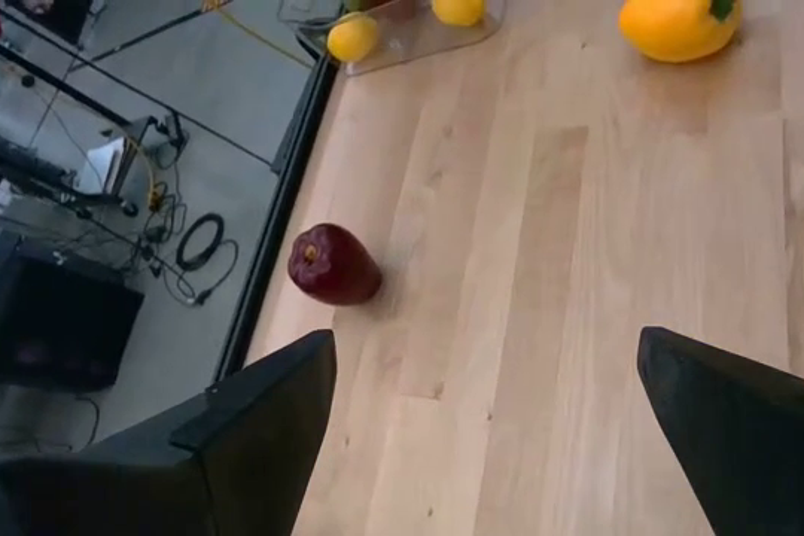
Moving straight along its axis, the tool tip reaches the level of the dark red apple at pixel (332, 267) after 11.6 inches.
The side offset from the fingertips to the dark red apple at pixel (332, 267) works out to 4.0 inches to the left.
